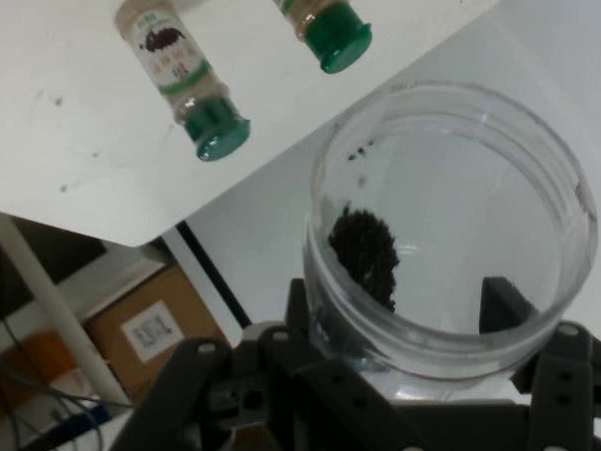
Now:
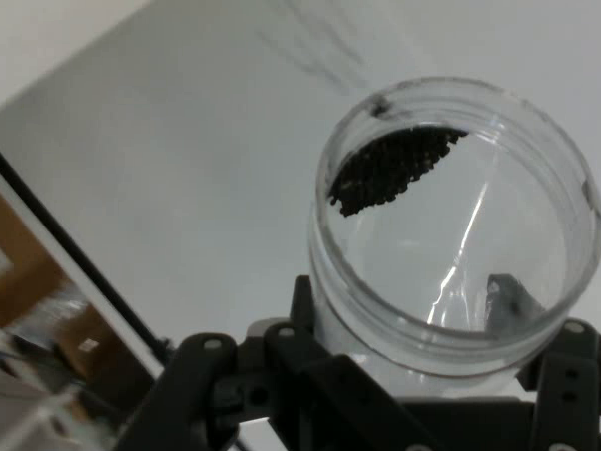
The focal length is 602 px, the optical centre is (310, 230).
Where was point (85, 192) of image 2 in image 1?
[261, 275]
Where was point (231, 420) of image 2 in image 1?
on the gripper
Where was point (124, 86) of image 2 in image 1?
[305, 180]
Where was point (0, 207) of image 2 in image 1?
[183, 284]
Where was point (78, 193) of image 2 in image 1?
[255, 276]
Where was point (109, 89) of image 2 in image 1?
[291, 183]
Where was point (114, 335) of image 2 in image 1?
hidden
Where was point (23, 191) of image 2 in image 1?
[214, 273]
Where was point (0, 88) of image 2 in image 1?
[212, 184]
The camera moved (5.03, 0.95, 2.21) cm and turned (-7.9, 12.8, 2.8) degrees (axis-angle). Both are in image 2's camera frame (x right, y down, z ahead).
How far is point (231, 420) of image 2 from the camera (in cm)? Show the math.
Match in image 1: it moves with the camera, so can't triangulate
Depth by eye ≈ 13.4 cm
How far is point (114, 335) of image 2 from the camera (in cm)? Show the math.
Match in image 1: hidden, so can't triangulate
Depth by eye ≈ 159.7 cm
